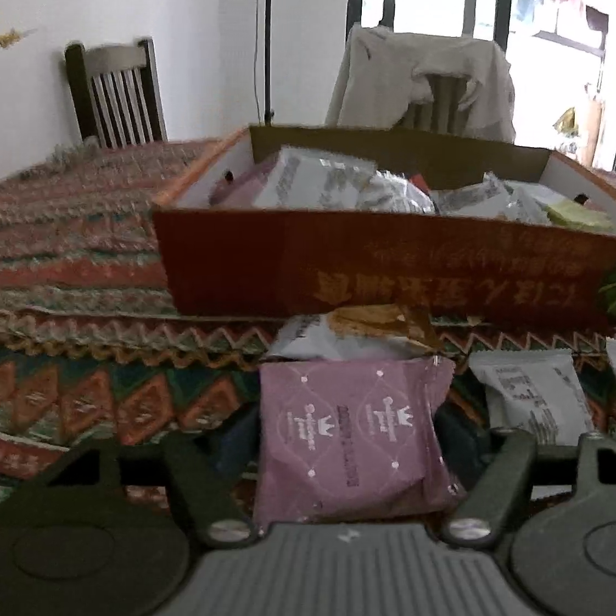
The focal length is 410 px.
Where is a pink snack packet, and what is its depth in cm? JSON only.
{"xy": [354, 434], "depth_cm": 12.7}
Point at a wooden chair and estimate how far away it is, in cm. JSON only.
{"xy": [115, 93], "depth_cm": 76.1}
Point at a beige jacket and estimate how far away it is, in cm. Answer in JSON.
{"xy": [425, 82], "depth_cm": 103.5}
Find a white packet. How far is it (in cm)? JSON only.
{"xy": [536, 401], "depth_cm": 17.0}
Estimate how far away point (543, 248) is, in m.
0.204
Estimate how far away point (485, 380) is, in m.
0.186
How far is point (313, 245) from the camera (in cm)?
20.4
